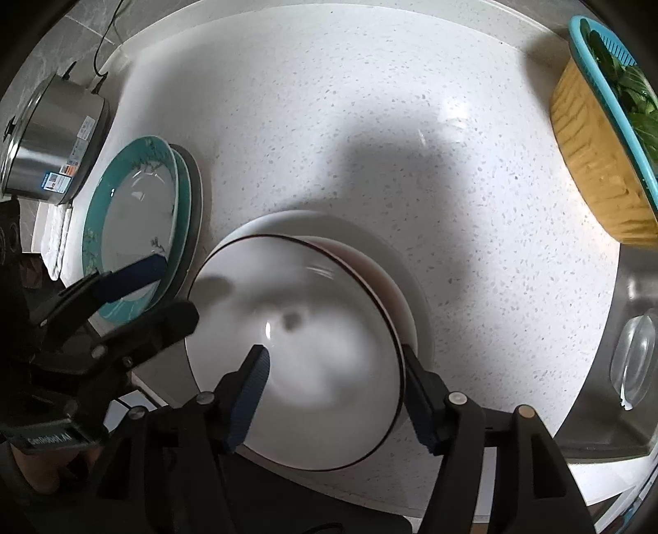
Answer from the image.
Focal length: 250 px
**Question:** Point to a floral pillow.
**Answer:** No floral pillow in view, so I can't say.

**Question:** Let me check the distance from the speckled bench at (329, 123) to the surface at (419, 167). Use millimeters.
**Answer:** 90 mm

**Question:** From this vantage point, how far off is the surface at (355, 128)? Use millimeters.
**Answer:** 193 mm

